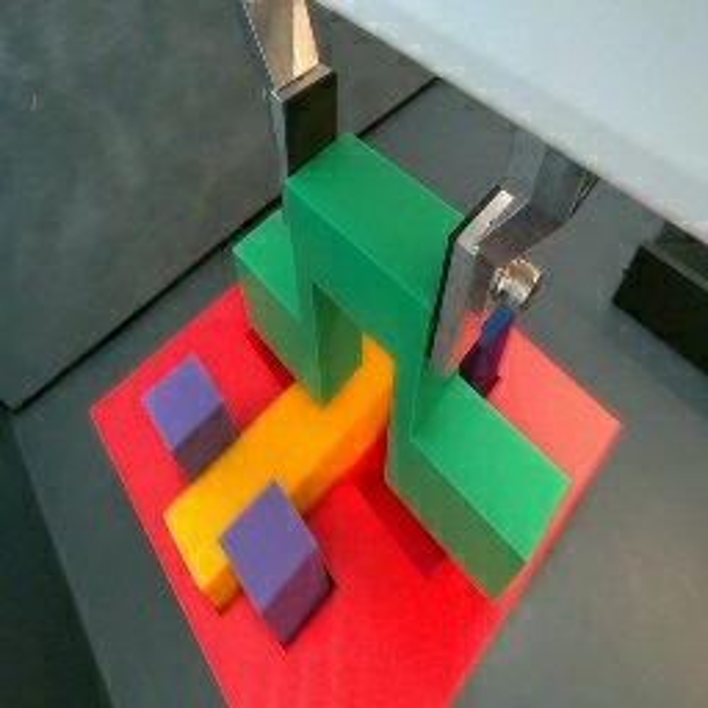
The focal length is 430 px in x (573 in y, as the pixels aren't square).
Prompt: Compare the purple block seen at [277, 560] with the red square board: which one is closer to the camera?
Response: the purple block

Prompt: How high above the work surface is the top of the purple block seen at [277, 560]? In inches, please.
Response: 4.3 inches

